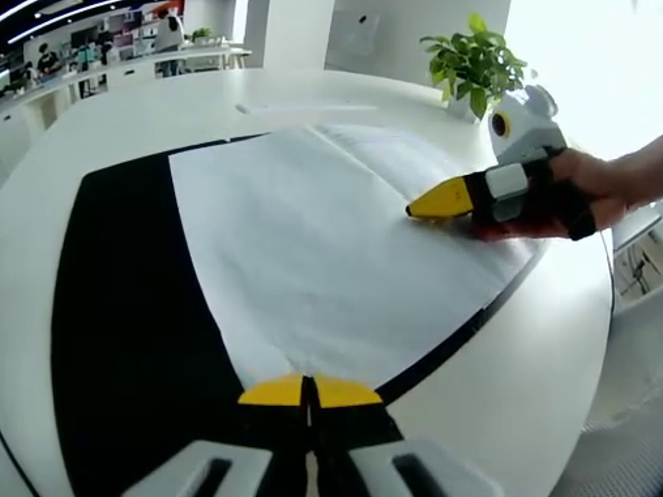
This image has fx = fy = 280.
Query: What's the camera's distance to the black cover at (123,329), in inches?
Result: approximately 4.5 inches
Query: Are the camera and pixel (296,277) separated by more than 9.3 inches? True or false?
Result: false
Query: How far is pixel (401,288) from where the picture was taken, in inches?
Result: approximately 6.7 inches
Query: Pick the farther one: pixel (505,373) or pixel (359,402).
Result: pixel (505,373)
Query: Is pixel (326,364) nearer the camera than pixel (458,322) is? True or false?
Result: true
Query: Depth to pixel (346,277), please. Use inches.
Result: approximately 6.7 inches
